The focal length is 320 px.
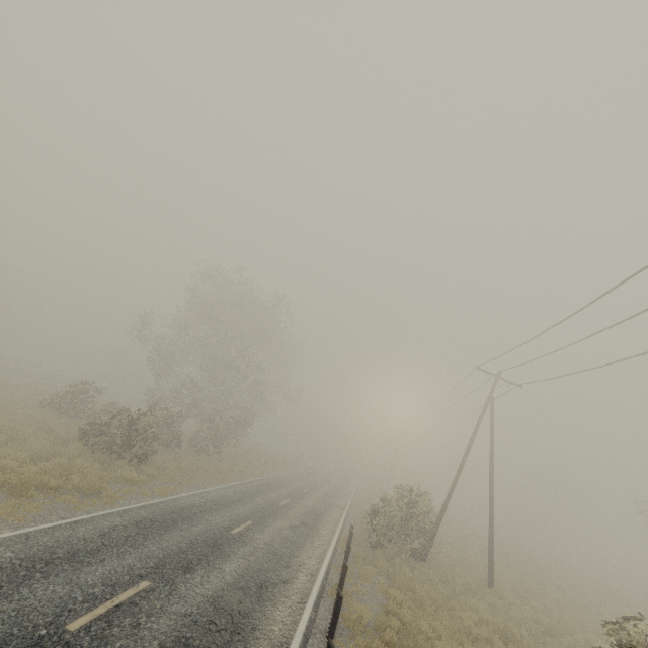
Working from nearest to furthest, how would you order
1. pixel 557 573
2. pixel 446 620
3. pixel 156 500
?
pixel 446 620 → pixel 156 500 → pixel 557 573

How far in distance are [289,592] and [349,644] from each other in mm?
2079

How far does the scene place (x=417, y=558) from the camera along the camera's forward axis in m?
17.7

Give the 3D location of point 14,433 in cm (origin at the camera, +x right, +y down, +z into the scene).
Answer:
(-1529, 543, 1602)

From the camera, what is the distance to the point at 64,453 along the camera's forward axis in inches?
599

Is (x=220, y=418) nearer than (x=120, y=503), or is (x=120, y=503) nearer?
(x=120, y=503)

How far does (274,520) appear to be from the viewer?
1574 cm

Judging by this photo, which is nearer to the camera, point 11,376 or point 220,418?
point 220,418

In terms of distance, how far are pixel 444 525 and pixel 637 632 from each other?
104ft

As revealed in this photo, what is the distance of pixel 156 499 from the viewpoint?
45.9 feet

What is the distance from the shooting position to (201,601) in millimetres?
7609

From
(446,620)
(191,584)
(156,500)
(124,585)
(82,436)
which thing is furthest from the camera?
(82,436)

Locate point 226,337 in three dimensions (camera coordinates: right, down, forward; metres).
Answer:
(-8.91, 1.25, 29.56)

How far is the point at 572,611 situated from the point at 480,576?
485 cm

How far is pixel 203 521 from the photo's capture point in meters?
12.5

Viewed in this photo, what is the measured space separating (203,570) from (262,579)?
6.14 feet

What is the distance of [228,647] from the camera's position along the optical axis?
21.4 ft

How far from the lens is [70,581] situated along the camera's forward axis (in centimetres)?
679

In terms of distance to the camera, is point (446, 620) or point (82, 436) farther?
point (82, 436)

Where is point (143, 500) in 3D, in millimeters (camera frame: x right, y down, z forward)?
(-7474, 7306, 13398)

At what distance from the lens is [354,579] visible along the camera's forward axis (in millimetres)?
12734

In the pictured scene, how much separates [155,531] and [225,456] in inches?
838
